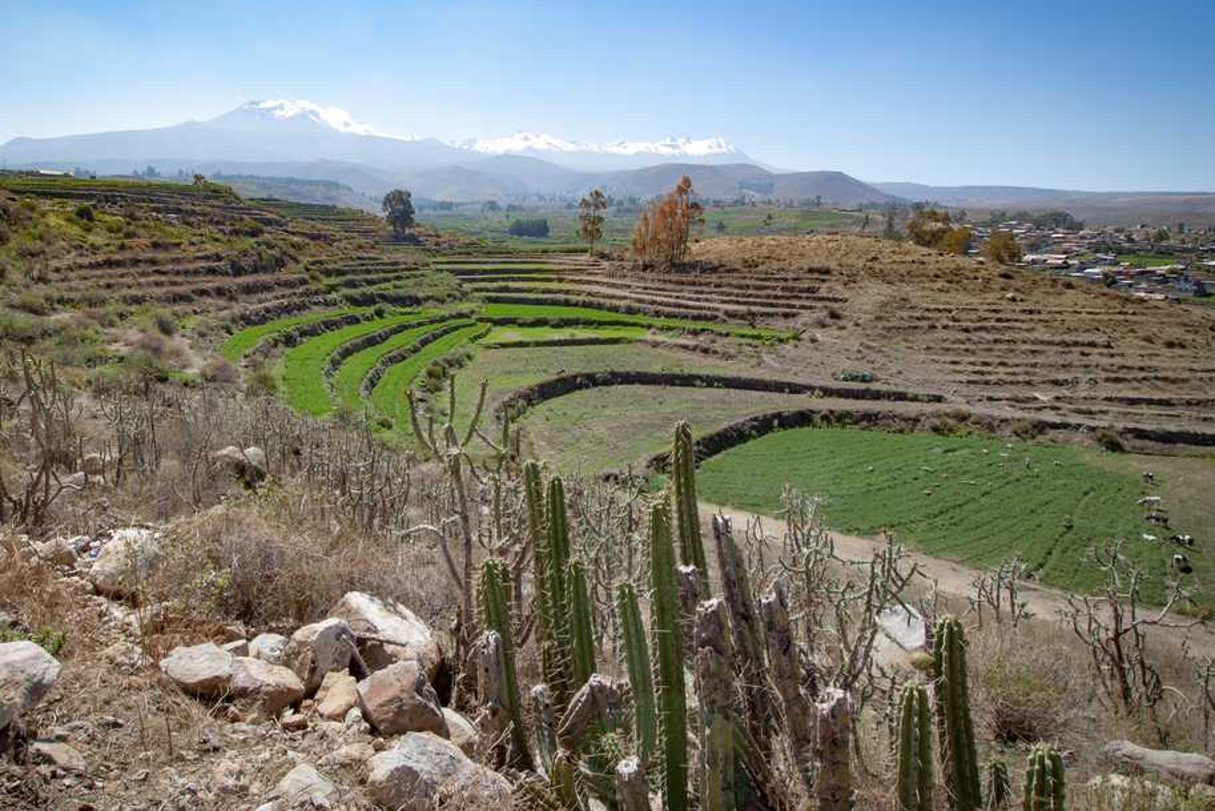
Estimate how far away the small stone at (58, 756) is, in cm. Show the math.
Endpoints: (34, 742), (85, 771)
Physical size ≈ 33.4 cm
Size in pixels = sqrt((85 - 34)^2 + (771 - 742)^2) = 59 px
Focal length ≈ 690 px
Distance = focal length * physical size / size in pixels = 690 * 33.4 / 59 = 390.6 cm
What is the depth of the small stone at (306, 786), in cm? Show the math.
Endpoints: (283, 776), (333, 805)
Physical size ≈ 33.4 cm
Size in pixels = sqrt((333 - 283)^2 + (805 - 776)^2) = 58 px
Distance = focal length * physical size / size in pixels = 690 * 33.4 / 58 = 397.3 cm
